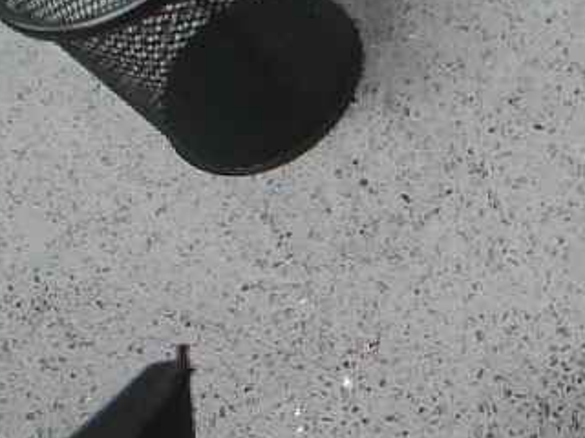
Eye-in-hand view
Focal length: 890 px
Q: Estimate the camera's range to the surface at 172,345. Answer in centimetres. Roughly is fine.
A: 31cm.
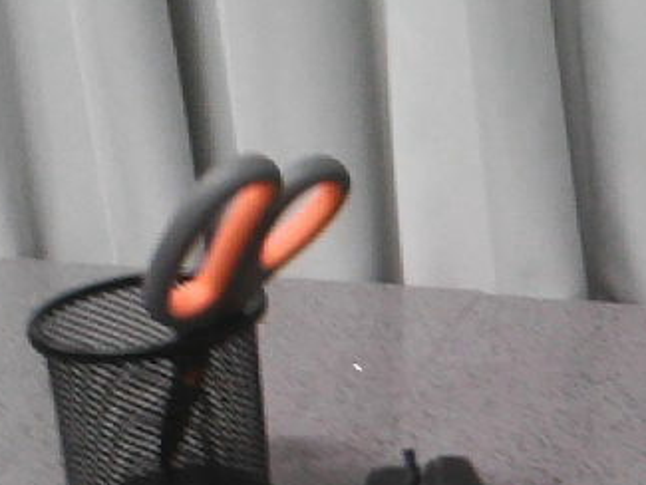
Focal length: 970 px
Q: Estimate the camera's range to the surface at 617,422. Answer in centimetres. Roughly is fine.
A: 46cm.
